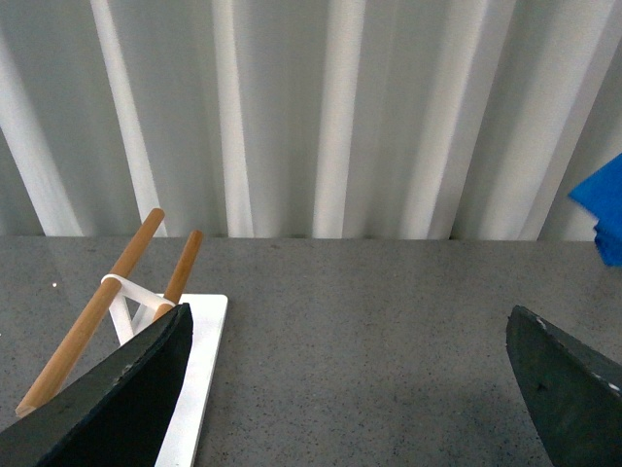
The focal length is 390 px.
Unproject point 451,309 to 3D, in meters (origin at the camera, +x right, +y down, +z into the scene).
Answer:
(0.189, 0.094, 0.521)

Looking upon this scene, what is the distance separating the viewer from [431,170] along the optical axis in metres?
0.620

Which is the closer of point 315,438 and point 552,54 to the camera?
point 315,438

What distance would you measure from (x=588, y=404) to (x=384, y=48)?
535mm

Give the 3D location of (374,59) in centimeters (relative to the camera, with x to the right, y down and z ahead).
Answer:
(8.5, -24.3, 52.2)

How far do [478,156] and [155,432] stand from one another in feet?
2.177

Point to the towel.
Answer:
(604,219)

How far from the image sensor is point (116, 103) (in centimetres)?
52.4

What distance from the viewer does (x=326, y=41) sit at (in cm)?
51.6

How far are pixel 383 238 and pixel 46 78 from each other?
554mm

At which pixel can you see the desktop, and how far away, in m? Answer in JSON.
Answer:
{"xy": [369, 332], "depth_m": 0.478}

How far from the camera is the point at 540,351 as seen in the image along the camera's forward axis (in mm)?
86

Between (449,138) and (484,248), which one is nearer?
(449,138)

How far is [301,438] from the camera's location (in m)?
0.358

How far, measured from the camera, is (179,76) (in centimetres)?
54.1

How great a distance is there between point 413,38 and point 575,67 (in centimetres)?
22.1

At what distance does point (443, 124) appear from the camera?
575mm

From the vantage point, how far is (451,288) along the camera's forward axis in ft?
1.843

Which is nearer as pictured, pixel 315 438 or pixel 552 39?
pixel 315 438
